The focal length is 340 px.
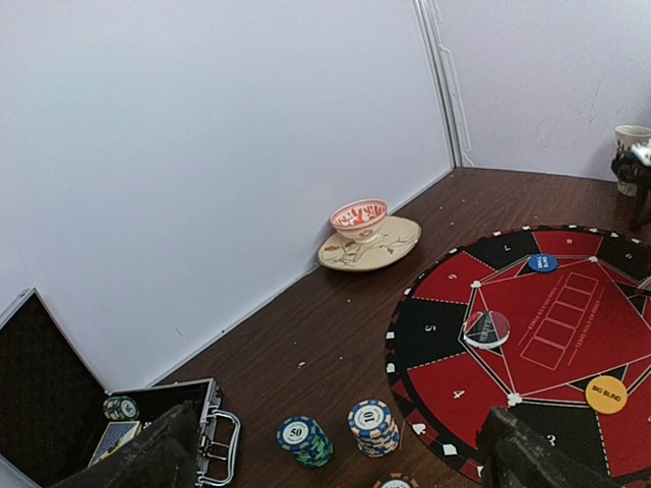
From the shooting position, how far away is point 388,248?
2.065 feet

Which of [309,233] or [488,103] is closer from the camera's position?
[309,233]

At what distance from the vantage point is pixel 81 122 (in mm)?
373

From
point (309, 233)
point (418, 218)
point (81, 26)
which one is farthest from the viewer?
point (418, 218)

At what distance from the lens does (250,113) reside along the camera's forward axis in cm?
55.1

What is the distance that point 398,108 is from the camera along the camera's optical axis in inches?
30.97

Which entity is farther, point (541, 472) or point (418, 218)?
point (418, 218)

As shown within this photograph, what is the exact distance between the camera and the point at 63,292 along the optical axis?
1.294 ft

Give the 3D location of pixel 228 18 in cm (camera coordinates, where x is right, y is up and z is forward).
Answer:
(-18.5, 40.9, 48.0)

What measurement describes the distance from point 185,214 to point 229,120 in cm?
17.3

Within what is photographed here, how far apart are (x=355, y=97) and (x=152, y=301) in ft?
1.890

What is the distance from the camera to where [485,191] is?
29.45 inches

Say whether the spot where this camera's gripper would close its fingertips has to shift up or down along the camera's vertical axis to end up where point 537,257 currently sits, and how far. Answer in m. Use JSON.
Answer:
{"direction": "up", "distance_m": 0.047}

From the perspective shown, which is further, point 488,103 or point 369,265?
point 488,103

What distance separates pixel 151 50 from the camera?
0.413 m

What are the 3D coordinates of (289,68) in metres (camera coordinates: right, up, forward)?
(-0.086, 0.351, 0.581)

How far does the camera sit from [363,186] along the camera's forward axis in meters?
0.752

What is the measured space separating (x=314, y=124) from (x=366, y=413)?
53.6 centimetres

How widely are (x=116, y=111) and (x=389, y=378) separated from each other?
1.727 ft

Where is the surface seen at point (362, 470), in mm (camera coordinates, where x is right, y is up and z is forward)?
(27, -214, 292)

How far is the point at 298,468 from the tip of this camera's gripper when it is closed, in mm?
279

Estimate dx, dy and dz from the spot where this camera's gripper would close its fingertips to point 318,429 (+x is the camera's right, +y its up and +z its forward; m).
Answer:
(-0.017, -0.119, 0.212)

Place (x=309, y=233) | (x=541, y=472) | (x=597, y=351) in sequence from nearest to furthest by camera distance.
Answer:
(x=541, y=472) < (x=597, y=351) < (x=309, y=233)

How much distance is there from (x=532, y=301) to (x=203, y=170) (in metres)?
0.533

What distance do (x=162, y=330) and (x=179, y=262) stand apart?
0.390ft

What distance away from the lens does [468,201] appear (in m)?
0.729

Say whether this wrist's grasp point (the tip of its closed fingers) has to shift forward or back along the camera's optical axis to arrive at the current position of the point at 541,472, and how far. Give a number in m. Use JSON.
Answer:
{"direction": "back", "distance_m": 0.034}
